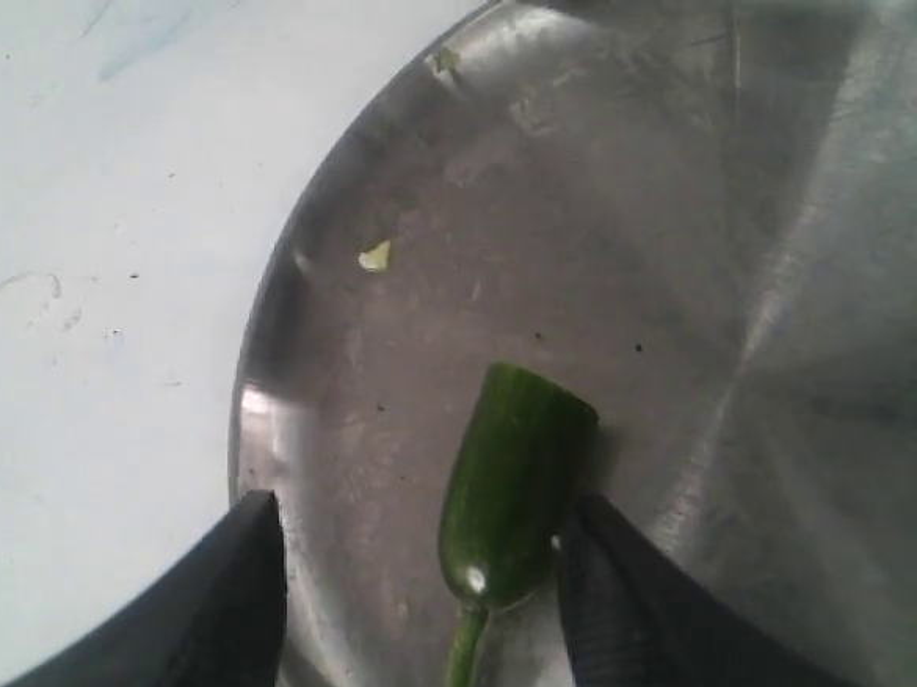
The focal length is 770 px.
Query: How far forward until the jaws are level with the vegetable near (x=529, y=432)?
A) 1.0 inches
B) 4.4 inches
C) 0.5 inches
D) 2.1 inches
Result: D)
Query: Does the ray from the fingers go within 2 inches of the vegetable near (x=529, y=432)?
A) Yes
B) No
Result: A)
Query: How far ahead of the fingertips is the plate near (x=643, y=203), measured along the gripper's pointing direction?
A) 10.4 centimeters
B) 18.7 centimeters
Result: A)
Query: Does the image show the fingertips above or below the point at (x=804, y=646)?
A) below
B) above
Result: B)
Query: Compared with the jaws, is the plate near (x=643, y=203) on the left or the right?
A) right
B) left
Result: A)
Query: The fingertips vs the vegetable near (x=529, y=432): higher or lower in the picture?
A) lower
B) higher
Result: A)
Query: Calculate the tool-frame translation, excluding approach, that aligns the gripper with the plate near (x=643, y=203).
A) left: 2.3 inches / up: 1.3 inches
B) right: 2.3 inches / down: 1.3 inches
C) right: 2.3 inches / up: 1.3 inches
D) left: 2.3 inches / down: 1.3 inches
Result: C)
